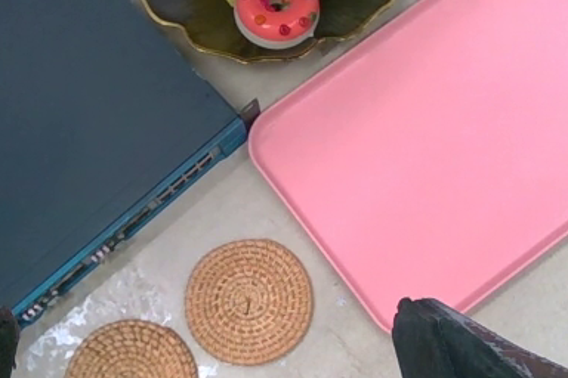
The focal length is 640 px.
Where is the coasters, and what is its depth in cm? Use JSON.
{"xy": [249, 300], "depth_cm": 49.4}
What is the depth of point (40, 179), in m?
0.498
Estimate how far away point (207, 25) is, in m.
0.525
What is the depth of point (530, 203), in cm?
48.9
